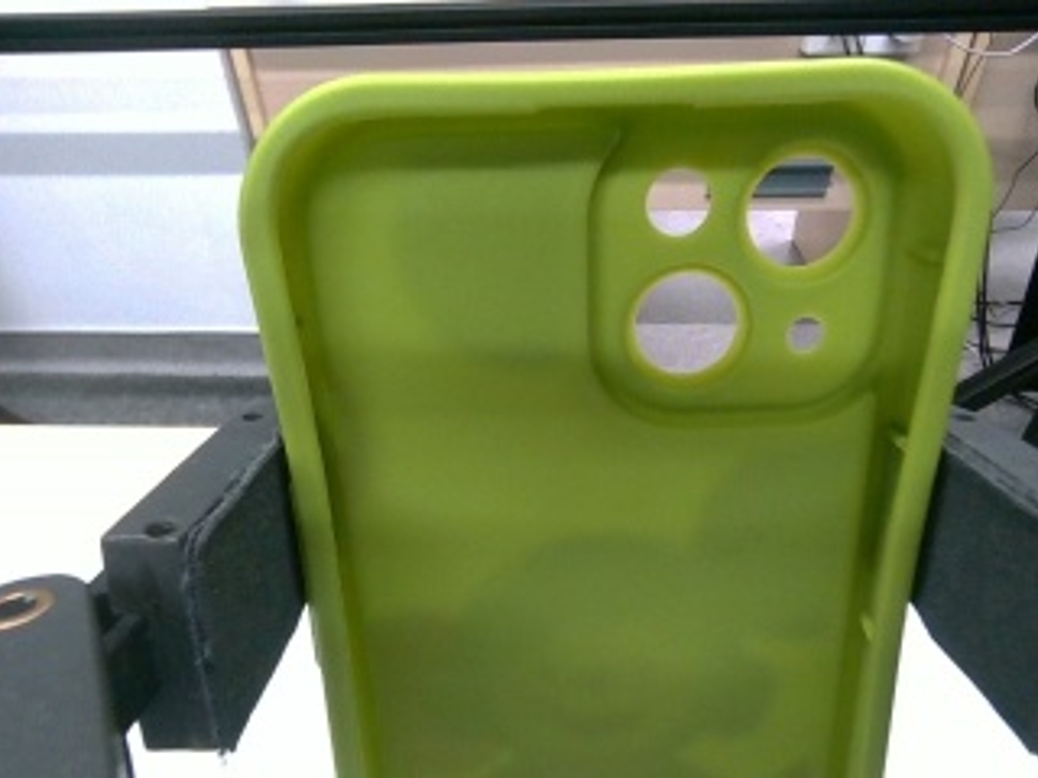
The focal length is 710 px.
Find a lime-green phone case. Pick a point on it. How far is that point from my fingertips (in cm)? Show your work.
Where the fingertips would meet: pixel (592, 429), depth ≈ 11.2 cm
Lime-green phone case: pixel (611, 536), depth ≈ 8.5 cm
Ahead = object depth - fingertip depth = 8.5 - 11.2 = -2.7 cm
Right of the fingertips ≈ 0.0 cm
Down from the fingertips ≈ 1.1 cm
Total distance = sqrt(ahead^2 + right^2 + down^2) = sqrt((-2.7)^2 + 0.0^2 + 1.1^2) = 2.9 cm
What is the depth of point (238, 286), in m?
1.413
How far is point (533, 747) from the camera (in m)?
0.096
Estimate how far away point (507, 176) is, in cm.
7.1
